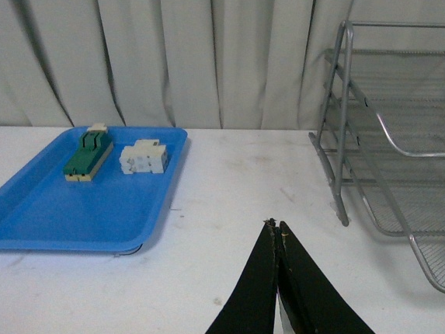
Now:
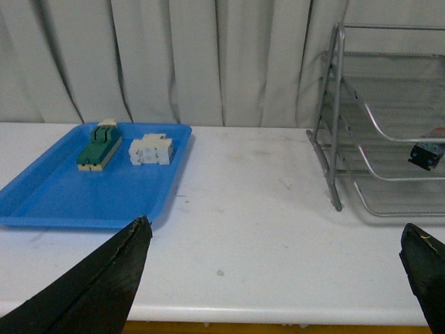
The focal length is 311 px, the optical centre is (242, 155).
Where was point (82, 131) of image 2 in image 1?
[70, 137]
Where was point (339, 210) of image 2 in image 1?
[346, 224]
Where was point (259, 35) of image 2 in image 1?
[259, 32]
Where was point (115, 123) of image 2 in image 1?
[105, 128]
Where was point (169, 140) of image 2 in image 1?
[163, 146]
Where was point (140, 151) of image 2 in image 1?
[132, 160]
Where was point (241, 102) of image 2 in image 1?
[239, 104]
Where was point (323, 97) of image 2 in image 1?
[328, 99]
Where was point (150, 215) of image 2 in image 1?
[140, 236]
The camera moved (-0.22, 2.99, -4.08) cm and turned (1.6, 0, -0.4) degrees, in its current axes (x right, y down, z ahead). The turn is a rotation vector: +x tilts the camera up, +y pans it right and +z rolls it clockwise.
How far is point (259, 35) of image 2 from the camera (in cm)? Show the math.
Match in image 1: (259, 32)
Lens distortion: small
Corrected for the turn = (259, 32) rotated by (-1.6, 0, 0.4) degrees = (260, 42)
Parallax in y = 42 - 35 = 7 px, too small to triangulate
Depth ≈ 62.7 cm
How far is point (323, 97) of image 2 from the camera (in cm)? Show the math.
Match in image 1: (328, 99)
Lens distortion: small
Corrected for the turn = (328, 99) rotated by (-1.6, 0, 0.4) degrees = (328, 109)
Parallax in y = 109 - 97 = 12 px
Pixels from centre = 109 - 155 = -46 px
Depth = (focal length · move down - pixels from centre · move ahead) / parallax = (311 · 2.99 - (-46) · (-4.08)) / 12 = (929.89 - 187.68) / 12 = 742.21 / 12 = 61.9 cm
